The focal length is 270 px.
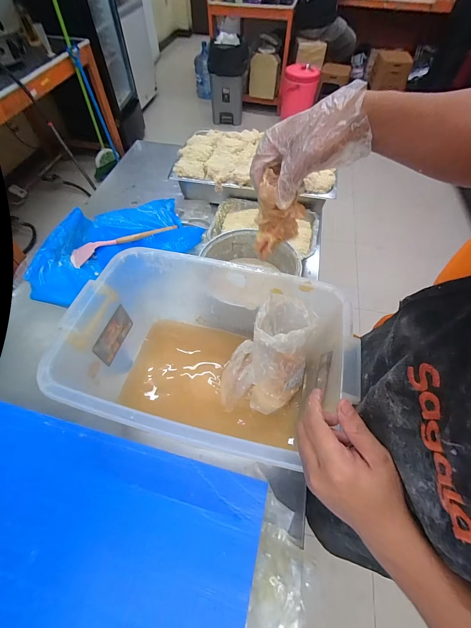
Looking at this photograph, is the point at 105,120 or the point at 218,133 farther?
the point at 105,120

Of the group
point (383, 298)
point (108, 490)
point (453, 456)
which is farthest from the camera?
point (383, 298)

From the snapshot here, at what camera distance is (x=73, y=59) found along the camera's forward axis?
1.575 meters

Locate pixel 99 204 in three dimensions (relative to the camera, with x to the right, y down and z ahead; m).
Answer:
(-0.451, -0.361, 0.887)

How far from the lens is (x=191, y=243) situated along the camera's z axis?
745 millimetres

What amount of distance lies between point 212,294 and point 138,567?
42.8 centimetres

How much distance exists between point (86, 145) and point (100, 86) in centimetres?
43.3

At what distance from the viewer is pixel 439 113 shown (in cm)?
30.5

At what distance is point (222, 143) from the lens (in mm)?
872

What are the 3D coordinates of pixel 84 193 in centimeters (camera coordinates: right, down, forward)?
(-121.4, -97.1, 215.9)

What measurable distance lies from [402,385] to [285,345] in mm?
176

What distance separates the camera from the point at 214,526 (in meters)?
0.381

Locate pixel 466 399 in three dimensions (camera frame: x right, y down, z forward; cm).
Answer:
(15.1, 5.6, 17.6)

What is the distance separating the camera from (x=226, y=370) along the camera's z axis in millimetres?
539

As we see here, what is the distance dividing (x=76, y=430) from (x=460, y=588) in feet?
1.674

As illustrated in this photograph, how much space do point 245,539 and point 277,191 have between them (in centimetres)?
47.1

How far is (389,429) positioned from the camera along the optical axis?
0.264 metres

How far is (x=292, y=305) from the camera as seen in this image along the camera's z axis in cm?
46.3

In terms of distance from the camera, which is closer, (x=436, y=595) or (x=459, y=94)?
(x=436, y=595)

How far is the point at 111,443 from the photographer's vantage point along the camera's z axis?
44.6 cm

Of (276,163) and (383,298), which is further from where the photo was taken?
(383,298)

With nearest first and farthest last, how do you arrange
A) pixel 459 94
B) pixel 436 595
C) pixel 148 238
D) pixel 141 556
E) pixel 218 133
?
1. pixel 436 595
2. pixel 459 94
3. pixel 141 556
4. pixel 148 238
5. pixel 218 133

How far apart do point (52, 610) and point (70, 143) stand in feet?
8.592
